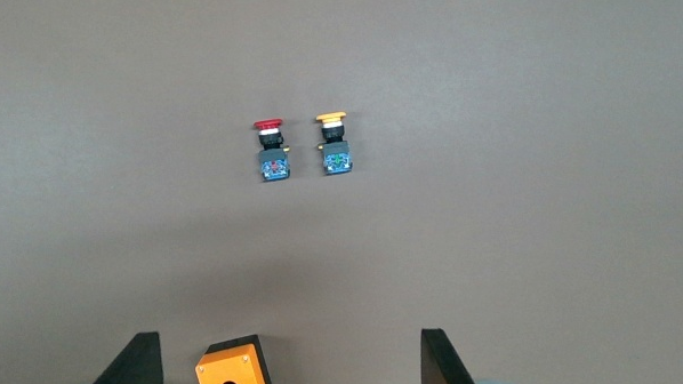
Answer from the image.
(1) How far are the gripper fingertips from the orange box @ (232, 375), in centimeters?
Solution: 44.1 cm
